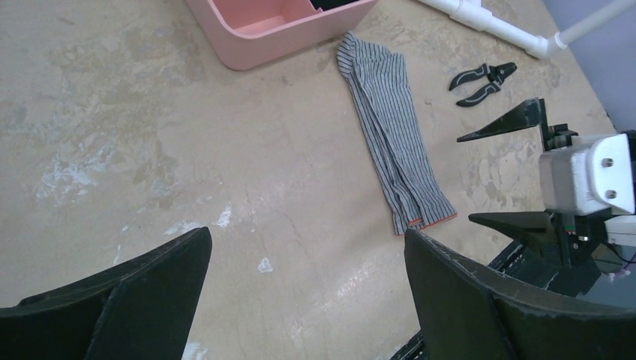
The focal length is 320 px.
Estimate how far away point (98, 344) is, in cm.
7.4
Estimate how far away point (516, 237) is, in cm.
31.2
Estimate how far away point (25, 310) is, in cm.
6.2
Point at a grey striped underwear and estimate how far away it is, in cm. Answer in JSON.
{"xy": [372, 67], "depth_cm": 45.6}
